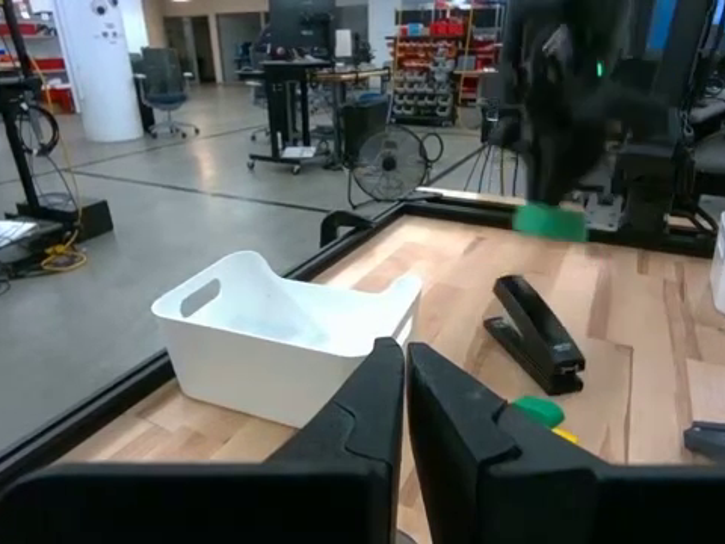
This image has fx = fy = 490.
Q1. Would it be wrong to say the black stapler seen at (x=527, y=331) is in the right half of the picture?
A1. No

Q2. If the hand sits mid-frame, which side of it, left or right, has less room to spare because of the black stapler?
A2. Right

